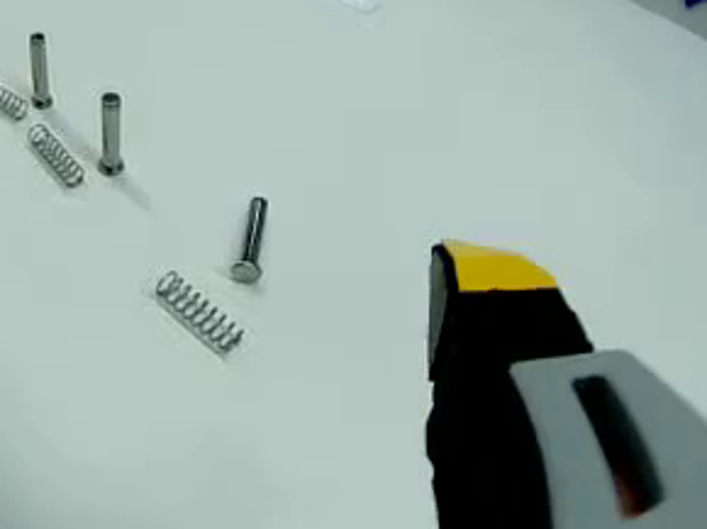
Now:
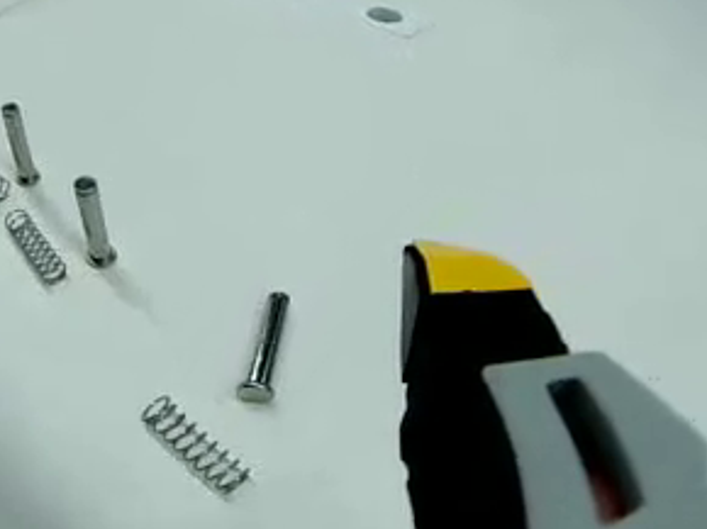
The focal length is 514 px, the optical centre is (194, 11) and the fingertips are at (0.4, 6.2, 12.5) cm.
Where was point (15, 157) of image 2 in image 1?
[34, 83]
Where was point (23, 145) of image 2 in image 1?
[43, 72]
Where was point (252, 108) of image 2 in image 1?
[234, 58]
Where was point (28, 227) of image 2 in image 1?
[48, 140]
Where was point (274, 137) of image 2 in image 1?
[253, 83]
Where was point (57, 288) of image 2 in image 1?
[75, 191]
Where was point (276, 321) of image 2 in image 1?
[259, 219]
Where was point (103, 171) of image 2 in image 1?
[122, 89]
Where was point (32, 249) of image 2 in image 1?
[54, 158]
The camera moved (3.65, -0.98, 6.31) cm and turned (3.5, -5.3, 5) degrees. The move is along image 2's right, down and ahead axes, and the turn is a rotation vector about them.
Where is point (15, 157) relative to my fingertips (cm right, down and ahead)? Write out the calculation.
Match in image 1: (34, 83)
Lens distortion: too large to triangulate
Depth ~ 30.2 cm
Right of the camera ~ -11.3 cm
Down from the camera ~ 9.2 cm
Offset = (right, down, depth) - fingertips = (-11.3, 9.2, 30.2) - (0.4, 6.2, 12.5) = (-11.7, 3.0, 17.7) cm
Between the fingers? no
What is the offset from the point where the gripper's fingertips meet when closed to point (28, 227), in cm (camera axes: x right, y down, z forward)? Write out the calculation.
Match in image 1: (48, 140)
Lens distortion: too large to triangulate
Depth ~ 26.3 cm
Right of the camera ~ -9.4 cm
Down from the camera ~ 12.3 cm
Offset = (right, down, depth) - fingertips = (-9.4, 12.3, 26.3) - (0.4, 6.2, 12.5) = (-9.8, 6.1, 13.8) cm
Between the fingers? no
